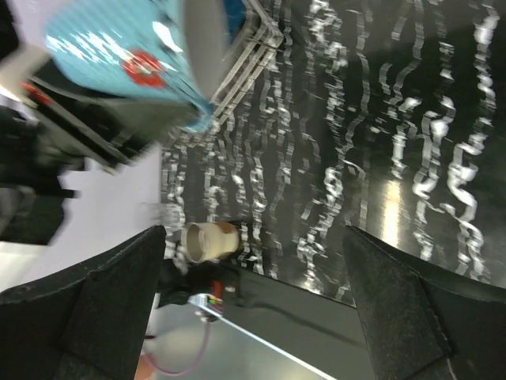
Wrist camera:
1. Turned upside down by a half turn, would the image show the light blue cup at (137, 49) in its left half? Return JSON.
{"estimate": "no"}
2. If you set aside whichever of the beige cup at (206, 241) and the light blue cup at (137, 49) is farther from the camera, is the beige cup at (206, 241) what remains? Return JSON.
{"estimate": "no"}
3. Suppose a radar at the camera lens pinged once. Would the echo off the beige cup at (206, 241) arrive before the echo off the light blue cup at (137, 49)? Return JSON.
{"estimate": "no"}
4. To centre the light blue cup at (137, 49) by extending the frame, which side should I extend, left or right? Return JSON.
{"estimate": "left"}
